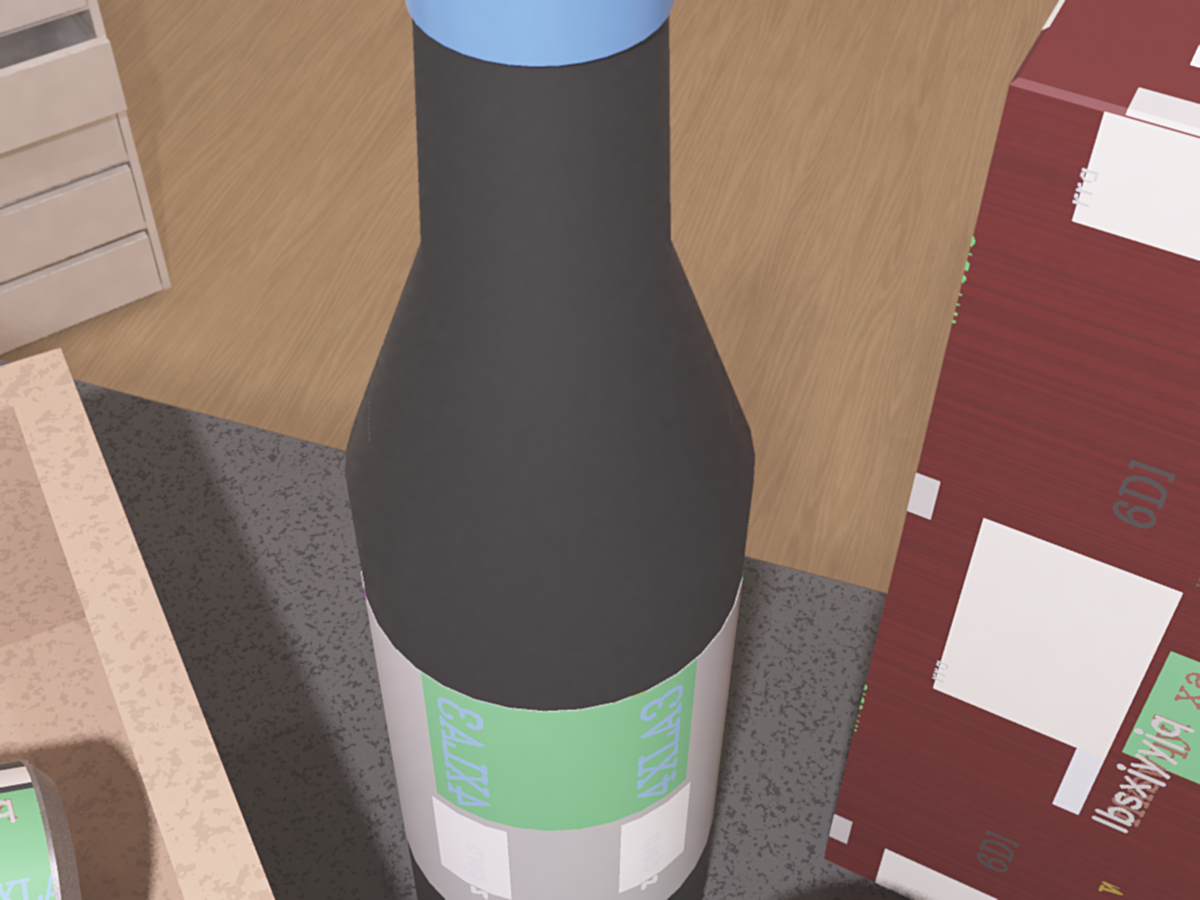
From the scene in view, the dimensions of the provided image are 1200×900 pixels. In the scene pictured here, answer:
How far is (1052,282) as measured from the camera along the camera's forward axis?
8.10 inches

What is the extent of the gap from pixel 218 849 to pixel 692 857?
0.282 ft

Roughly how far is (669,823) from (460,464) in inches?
3.67

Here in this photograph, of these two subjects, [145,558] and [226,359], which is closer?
[145,558]

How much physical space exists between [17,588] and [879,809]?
199 mm

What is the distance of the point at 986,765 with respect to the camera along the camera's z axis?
0.932ft

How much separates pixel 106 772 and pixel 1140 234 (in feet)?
0.827

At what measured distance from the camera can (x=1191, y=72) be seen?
0.623 feet

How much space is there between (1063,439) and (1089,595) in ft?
0.105

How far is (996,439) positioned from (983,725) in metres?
0.070

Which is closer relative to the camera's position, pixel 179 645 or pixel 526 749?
pixel 526 749

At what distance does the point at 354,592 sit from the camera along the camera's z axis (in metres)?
0.383

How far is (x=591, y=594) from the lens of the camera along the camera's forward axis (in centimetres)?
20.7

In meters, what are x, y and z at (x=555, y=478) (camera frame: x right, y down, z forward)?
(-0.006, 0.004, 0.198)

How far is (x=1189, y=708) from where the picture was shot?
9.77 inches

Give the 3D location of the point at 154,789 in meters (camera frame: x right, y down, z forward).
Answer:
(-0.075, 0.057, 0.261)

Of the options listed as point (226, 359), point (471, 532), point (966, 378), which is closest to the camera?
point (471, 532)

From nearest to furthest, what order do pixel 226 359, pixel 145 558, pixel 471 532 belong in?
pixel 471 532 → pixel 145 558 → pixel 226 359

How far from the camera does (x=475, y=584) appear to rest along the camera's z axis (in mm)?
207

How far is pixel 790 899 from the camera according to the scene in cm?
32.9

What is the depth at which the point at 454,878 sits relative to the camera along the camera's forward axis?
275mm

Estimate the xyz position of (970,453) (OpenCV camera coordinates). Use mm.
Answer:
(56, 1, 234)

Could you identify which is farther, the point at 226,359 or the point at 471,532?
the point at 226,359
